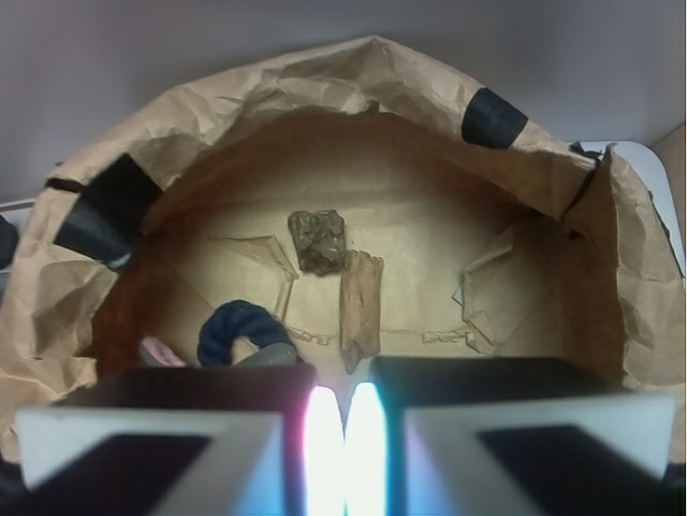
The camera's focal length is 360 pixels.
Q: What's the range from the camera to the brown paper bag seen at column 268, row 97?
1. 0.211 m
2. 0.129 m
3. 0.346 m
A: 2
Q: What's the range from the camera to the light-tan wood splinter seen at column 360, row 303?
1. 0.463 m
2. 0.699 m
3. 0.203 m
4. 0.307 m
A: 3
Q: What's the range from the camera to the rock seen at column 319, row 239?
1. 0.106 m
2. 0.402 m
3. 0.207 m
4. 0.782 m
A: 3
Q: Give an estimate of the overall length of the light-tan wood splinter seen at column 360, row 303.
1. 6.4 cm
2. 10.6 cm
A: 1
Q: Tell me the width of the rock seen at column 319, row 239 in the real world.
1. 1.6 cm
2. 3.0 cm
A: 2
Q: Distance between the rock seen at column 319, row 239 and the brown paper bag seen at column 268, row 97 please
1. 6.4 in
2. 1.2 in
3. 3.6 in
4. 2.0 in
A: 3
